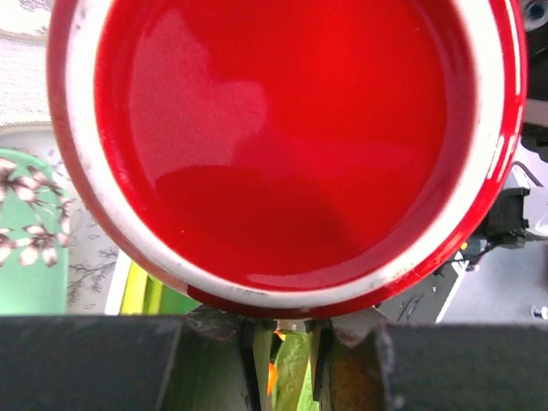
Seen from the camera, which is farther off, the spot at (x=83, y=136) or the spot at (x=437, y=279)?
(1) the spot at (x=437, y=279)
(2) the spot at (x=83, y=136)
1

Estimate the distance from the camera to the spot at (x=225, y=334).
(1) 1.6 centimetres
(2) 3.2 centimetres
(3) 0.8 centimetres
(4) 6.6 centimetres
4

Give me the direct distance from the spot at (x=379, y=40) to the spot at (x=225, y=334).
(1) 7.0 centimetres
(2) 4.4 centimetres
1

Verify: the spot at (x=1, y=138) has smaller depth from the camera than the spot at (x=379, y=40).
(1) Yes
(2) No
2

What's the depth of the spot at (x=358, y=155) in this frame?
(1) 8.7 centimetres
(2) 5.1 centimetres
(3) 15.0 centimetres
1

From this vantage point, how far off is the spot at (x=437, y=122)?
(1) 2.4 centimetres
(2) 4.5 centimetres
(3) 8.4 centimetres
3

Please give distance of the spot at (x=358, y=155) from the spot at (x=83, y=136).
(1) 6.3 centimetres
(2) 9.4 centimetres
1

